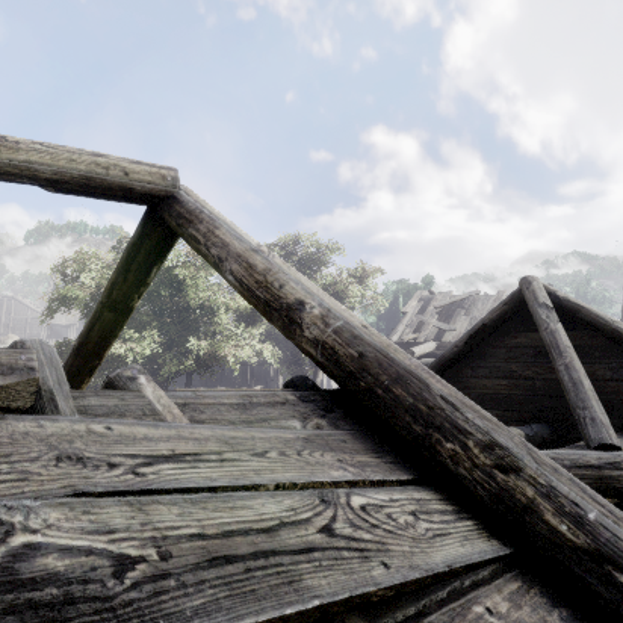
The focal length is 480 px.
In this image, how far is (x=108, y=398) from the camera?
2144mm

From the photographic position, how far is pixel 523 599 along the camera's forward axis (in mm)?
2009

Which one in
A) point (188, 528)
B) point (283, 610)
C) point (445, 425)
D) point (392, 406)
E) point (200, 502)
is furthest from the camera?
point (392, 406)

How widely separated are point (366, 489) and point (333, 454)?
26 cm

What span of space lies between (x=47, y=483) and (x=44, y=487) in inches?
0.7

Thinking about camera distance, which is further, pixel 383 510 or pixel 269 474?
pixel 383 510

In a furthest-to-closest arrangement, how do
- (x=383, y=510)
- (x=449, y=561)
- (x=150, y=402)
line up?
1. (x=150, y=402)
2. (x=383, y=510)
3. (x=449, y=561)

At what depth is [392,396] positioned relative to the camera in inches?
108

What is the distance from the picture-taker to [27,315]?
68029 millimetres

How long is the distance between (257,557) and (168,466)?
1.42ft

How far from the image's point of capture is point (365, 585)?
5.02 feet

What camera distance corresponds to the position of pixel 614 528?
2.12m

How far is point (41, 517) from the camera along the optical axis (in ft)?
3.86

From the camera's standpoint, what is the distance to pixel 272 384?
136 ft

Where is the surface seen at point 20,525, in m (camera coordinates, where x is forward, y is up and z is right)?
(1.13, -0.49, -0.67)

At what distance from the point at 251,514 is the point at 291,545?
0.15 m

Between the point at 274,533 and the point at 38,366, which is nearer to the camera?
the point at 274,533

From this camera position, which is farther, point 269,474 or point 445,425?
point 445,425

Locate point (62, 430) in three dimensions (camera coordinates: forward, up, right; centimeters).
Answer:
(161, -39, -83)

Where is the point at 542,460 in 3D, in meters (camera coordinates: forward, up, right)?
(2.38, -0.67, 1.04)

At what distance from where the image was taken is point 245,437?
2.14 meters

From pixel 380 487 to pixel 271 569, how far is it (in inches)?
35.7

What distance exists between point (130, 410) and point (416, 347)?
19.0 m
